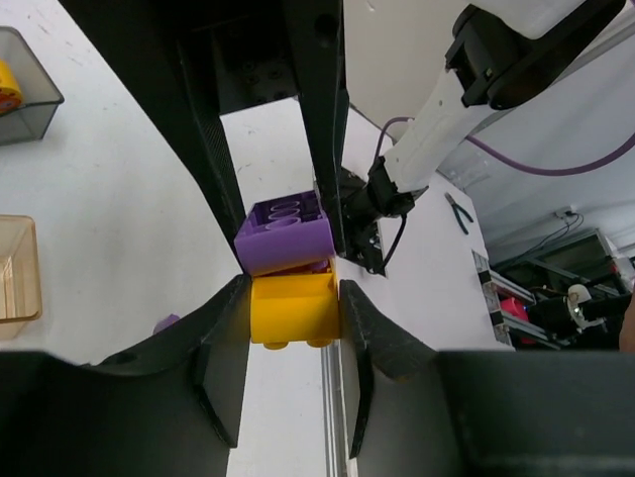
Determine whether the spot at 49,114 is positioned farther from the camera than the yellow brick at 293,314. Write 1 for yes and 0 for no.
1
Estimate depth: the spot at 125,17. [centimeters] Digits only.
10.5
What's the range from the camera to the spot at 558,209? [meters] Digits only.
2.365
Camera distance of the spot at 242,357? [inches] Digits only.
4.9
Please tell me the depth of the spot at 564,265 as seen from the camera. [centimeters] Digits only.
278.1
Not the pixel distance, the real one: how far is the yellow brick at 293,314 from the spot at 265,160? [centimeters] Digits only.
50.2
